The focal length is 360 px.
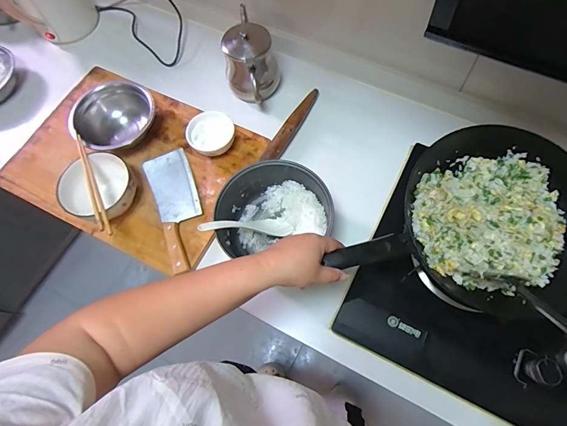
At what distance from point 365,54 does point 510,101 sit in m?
0.352

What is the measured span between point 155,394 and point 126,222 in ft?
1.702

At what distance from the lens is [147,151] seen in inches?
31.47

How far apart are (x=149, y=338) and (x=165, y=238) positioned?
0.347 m

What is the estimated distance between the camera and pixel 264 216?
28.88 inches

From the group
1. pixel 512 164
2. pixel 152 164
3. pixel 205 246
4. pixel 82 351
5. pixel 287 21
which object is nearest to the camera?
pixel 82 351

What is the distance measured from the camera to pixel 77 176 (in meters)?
0.707

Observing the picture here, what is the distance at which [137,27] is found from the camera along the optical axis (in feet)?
3.200

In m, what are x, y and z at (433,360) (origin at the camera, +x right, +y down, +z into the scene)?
(0.358, 0.350, 0.833)

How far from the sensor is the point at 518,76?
0.708 metres

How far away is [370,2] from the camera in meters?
0.863

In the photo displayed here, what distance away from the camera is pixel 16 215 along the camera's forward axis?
1.254 meters

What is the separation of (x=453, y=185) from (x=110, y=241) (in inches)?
25.98

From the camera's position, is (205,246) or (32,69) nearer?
(205,246)

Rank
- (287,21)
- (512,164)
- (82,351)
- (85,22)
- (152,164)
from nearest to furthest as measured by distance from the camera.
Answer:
1. (82,351)
2. (512,164)
3. (152,164)
4. (287,21)
5. (85,22)

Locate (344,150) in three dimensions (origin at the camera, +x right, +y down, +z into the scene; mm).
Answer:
(154, -155, 880)

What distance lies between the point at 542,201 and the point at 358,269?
0.336 metres

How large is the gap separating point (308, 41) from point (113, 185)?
22.33 inches

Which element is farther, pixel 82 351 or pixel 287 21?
pixel 287 21

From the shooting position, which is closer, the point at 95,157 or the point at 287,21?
the point at 95,157

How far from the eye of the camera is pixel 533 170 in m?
0.584

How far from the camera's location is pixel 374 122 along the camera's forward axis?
2.870ft

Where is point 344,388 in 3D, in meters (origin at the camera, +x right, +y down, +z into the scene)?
(0.226, 0.647, 1.308)
